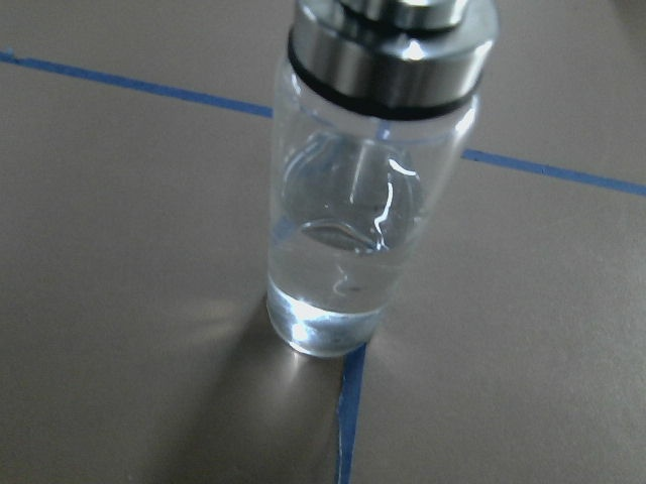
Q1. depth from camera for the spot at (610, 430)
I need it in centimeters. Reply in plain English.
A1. The depth at the spot at (610, 430) is 23 centimeters.

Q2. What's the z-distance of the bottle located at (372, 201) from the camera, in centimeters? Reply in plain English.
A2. The camera is separated from the bottle located at (372, 201) by 15 centimeters.

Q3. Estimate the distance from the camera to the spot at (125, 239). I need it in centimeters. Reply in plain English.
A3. Along the camera's viewing axis, the spot at (125, 239) is 25 centimeters out.

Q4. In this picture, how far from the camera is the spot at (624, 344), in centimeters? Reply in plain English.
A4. The camera sees the spot at (624, 344) at a depth of 26 centimeters.

